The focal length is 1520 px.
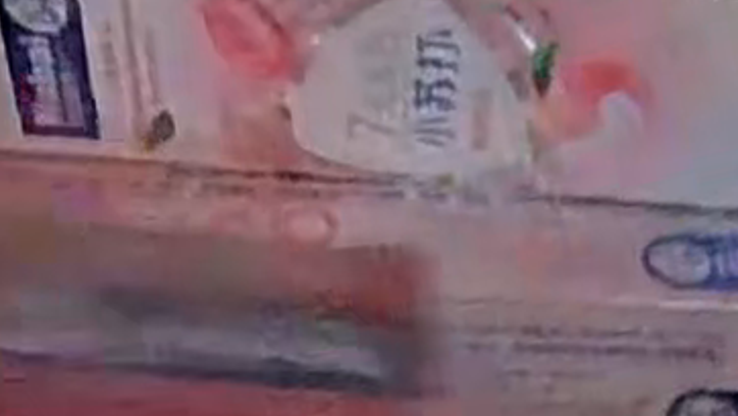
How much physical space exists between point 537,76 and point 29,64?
0.358ft

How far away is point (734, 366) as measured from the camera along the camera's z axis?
305mm

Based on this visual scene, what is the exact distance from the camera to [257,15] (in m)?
0.311

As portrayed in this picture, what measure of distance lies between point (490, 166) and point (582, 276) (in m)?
0.033

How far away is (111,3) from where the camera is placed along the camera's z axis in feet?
1.033

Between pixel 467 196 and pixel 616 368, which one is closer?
pixel 616 368

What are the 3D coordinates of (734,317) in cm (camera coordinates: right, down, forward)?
(7.6, 2.3, 31.3)

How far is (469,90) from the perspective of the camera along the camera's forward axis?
12.58 inches

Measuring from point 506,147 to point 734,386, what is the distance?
71 millimetres

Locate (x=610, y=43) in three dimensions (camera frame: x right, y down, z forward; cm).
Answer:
(4.9, -3.3, 30.4)

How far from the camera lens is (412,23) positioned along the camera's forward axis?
12.12 inches

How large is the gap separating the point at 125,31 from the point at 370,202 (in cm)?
6.6

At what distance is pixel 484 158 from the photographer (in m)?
0.332

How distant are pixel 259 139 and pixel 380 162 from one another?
2.7 centimetres

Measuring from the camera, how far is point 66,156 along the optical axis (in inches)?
13.57

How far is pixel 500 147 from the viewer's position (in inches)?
12.96

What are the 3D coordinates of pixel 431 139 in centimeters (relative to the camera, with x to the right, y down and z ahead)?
(1.4, -1.5, 33.0)

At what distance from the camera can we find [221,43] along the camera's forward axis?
318 millimetres

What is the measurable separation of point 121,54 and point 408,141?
64 mm
